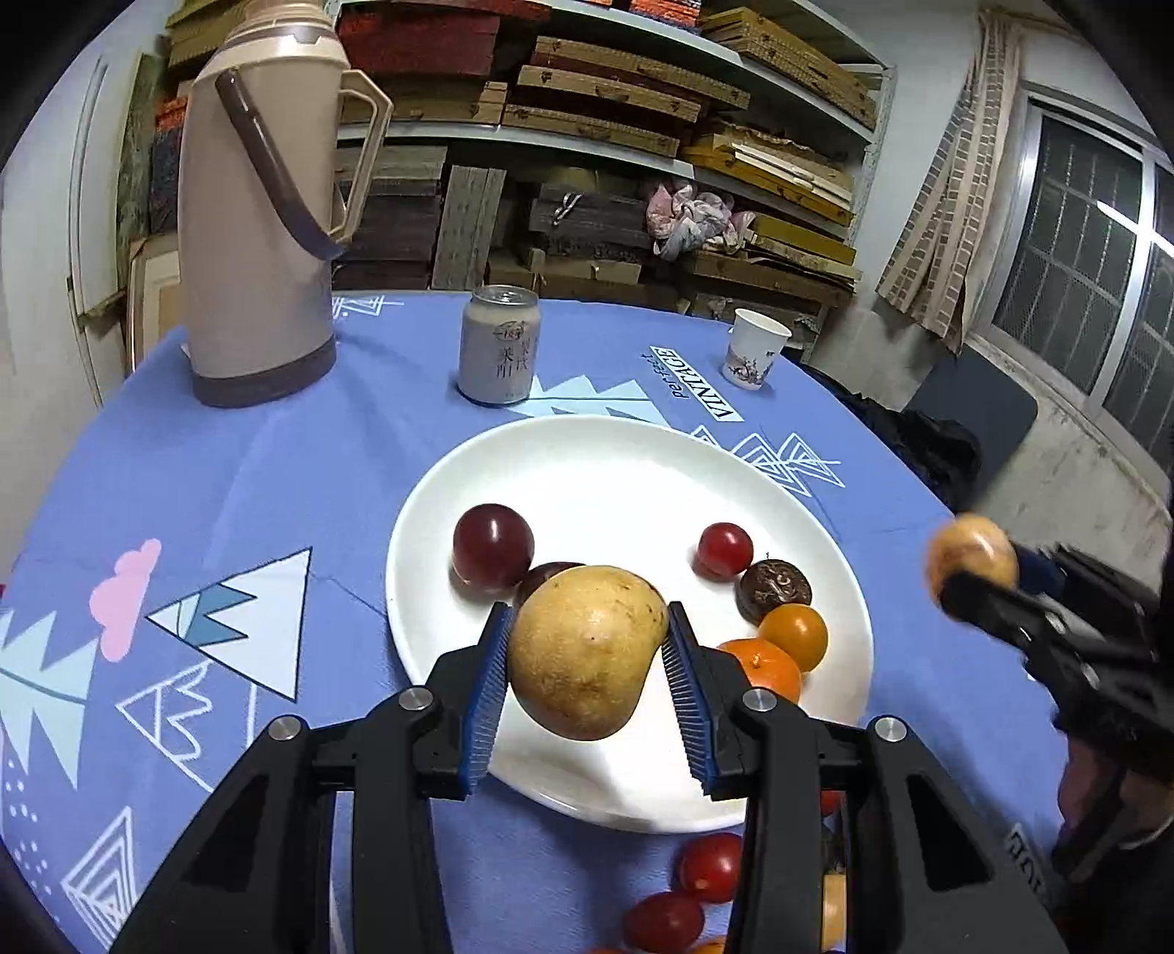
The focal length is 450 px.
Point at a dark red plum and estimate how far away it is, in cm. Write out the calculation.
Location: (492, 547)
Edge pixels: (491, 591), (495, 504)
Apparent size = sqrt((495 - 491)**2 + (591 - 504)**2) = 87 px
Real size ~ 4.0 cm
Distance from the camera = focal length * real size / apparent size = 450 * 4.0 / 87 = 20.7 cm
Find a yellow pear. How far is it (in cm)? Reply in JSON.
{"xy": [584, 650], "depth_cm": 9.3}
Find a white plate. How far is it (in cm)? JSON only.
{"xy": [588, 456], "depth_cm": 29.9}
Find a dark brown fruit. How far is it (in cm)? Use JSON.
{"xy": [775, 591], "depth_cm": 22.7}
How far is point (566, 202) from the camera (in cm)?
111.5
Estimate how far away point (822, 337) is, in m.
1.618
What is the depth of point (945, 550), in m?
0.126
